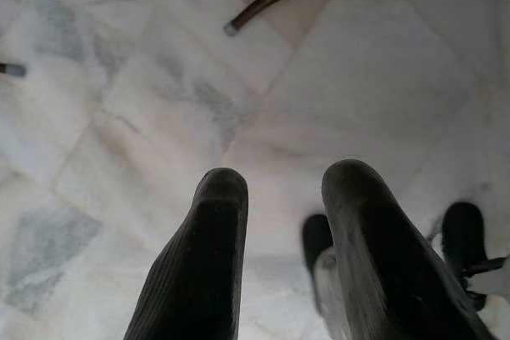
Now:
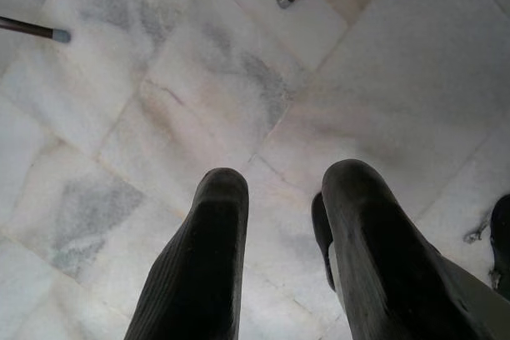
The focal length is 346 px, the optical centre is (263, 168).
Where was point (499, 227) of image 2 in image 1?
[449, 235]
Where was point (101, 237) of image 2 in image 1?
[58, 269]
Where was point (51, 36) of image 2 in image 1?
[4, 71]
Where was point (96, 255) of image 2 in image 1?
[53, 289]
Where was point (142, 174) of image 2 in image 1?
[99, 203]
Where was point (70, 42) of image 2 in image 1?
[24, 76]
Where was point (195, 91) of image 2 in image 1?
[149, 118]
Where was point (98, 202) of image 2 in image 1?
[55, 233]
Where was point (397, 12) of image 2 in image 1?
[339, 35]
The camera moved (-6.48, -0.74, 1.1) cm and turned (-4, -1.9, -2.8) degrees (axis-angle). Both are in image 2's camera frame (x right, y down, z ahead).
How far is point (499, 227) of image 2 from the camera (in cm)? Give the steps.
Same point in image 1: (449, 235)
Lens distortion: small
Without the rotation = (449, 235) rotated by (4, 1.9, 2.8) degrees = (459, 221)
Parallax in x = 459 - 499 = -40 px
Pixels from centre = 459 - 263 = 196 px
Depth = (focal length * move right - pixels from centre * move ahead) / parallax = (346 * (-6.48) - 196 * 1.1) / (-40) = (-2242.08 - 215.6) / (-40) = -2457.68 / (-40) = 61.4 cm
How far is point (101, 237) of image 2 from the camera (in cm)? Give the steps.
Same point in image 1: (58, 269)
Lens distortion: small
Without the rotation = (58, 269) rotated by (4, 1.9, 2.8) degrees = (72, 232)
Parallax in x = 72 - 101 = -29 px
Pixels from centre = 72 - 263 = -191 px
Depth = (focal length * move right - pixels from centre * move ahead) / parallax = (346 * (-6.48) - (-191) * 1.1) / (-29) = (-2242.08 - (-210.1)) / (-29) = -2031.98 / (-29) = 70.1 cm
